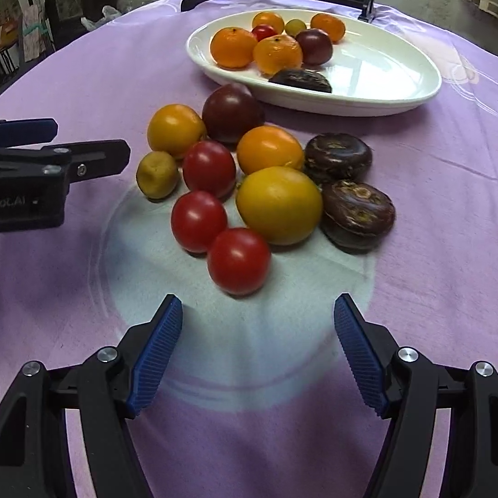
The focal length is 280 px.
[request] With the gripper opened to 1.1 centimetres, will the red tomato at x=238, y=258 fit between the fingers? Write 1 for yes and 0 for no.
[reply] 0
[request] Which sits in front relative to the camera, the red tomato at x=238, y=258 or the white oval dish?
[reply] the red tomato
[request] How far is the white oval dish at x=376, y=74 away from the yellow fruit at x=279, y=202?
[reply] approx. 21.7 centimetres
[request] Camera-to-yellow fruit at x=279, y=202 range?
[reply] approx. 12.3 centimetres
